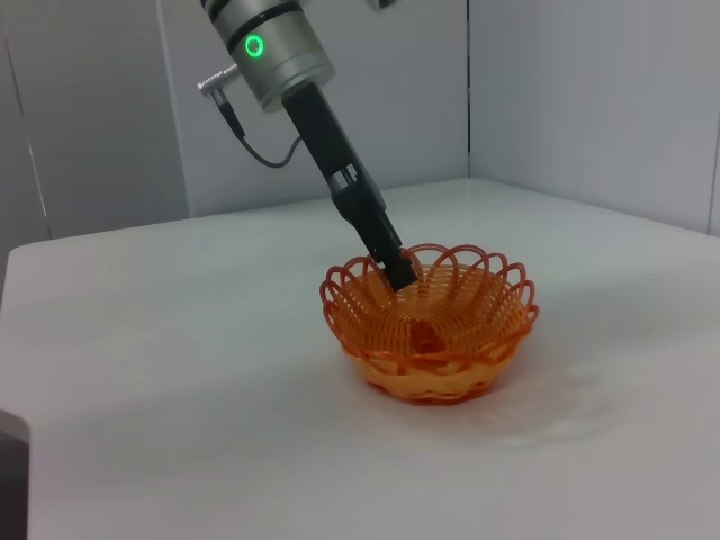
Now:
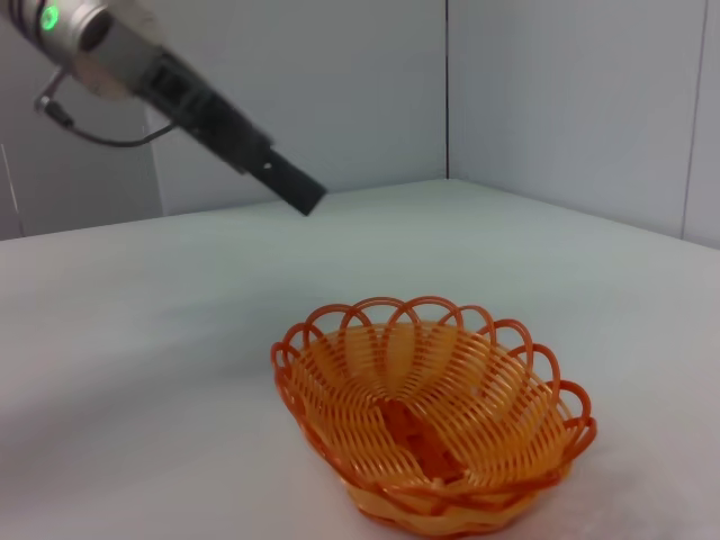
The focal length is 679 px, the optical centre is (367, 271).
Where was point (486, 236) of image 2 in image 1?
[511, 233]
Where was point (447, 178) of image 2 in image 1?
[469, 177]
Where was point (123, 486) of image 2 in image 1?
[170, 469]
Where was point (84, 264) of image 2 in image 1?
[118, 263]
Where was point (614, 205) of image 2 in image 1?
[639, 201]
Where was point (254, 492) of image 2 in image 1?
[297, 474]
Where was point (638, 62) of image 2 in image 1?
[662, 59]
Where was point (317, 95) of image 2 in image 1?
[341, 96]
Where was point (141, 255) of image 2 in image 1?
[172, 254]
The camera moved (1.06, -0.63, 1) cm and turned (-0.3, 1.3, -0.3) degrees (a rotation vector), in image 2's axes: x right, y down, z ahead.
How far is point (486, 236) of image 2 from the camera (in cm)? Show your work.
Same point in image 1: (511, 233)
Lens distortion: small
Corrected for the turn = (511, 233) rotated by (0.3, -1.3, 0.3) degrees = (495, 230)
Disparity in x = 495 - 486 = 9 px, too small to triangulate
Estimated depth ≈ 70.5 cm
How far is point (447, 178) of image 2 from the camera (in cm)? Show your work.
Same point in image 1: (469, 177)
Lens distortion: small
Corrected for the turn = (469, 177) rotated by (0.3, -1.3, 0.3) degrees = (454, 174)
Disparity in x = 454 - 447 = 7 px, too small to triangulate
Estimated depth ≈ 102.9 cm
